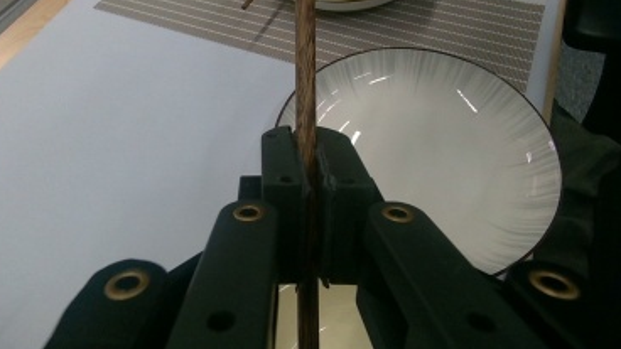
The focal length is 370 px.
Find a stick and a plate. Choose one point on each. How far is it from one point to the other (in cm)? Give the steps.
Stick: pixel (306, 324), depth ≈ 9.2 cm
Plate: pixel (446, 130), depth ≈ 27.4 cm
Gap across the image ≈ 13.6 cm
Depth gap = 27.4 − 9.2 = 18.2 cm
Distance = √(gap across the image² + depth gap²) = √(13.6² + 18.2²) = 22.7 cm
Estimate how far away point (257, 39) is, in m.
0.363
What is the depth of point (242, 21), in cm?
38.0
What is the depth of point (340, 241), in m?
0.087
